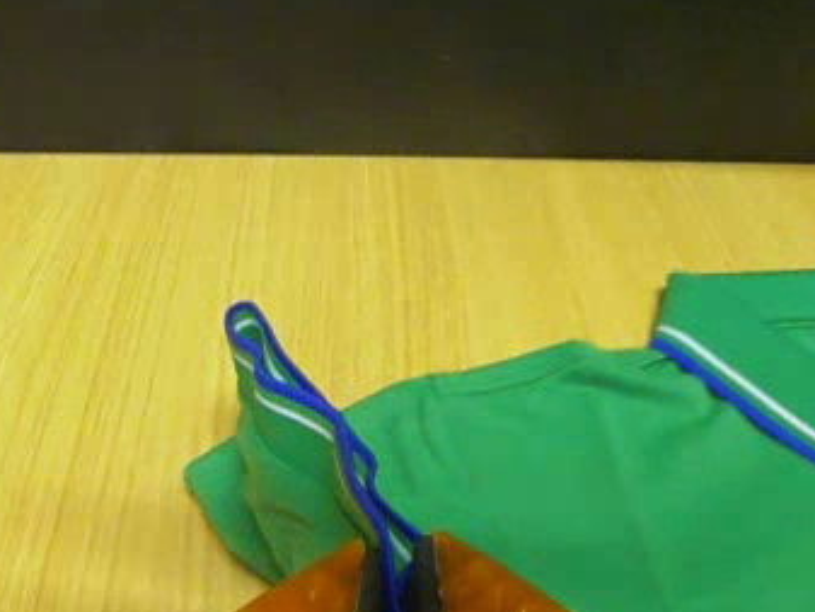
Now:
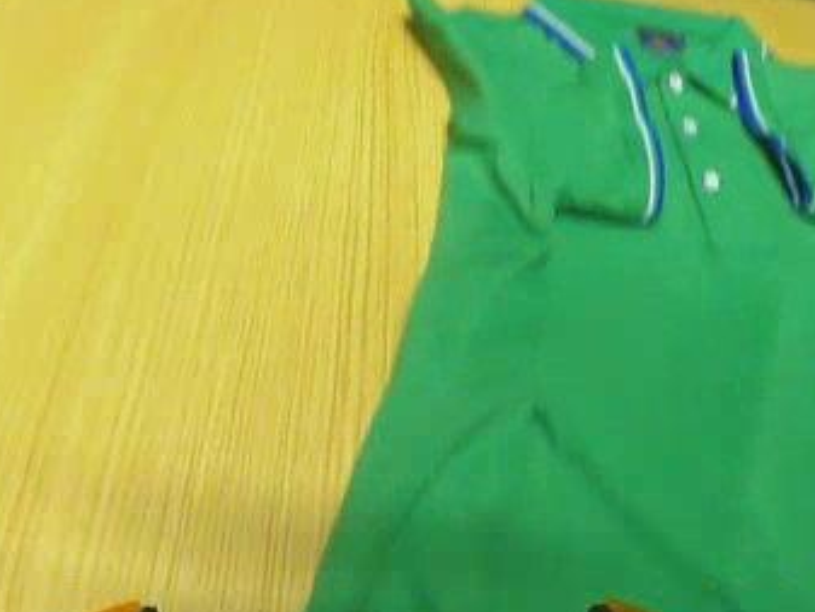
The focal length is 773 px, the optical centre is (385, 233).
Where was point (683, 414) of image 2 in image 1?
out of view
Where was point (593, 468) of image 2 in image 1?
out of view
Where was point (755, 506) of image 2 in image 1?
out of view
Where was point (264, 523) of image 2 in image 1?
out of view
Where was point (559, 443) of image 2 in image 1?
out of view
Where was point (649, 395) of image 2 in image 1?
out of view
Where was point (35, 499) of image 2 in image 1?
out of view
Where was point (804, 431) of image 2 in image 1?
out of view
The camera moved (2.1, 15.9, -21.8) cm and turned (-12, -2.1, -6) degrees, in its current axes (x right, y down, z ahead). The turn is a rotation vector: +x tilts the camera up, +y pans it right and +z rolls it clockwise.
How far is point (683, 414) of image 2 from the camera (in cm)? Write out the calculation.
In image 1: out of view, so can't triangulate
Depth ≈ 27.7 cm
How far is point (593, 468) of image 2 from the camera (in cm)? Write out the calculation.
In image 1: out of view, so can't triangulate
Depth ≈ 26.0 cm
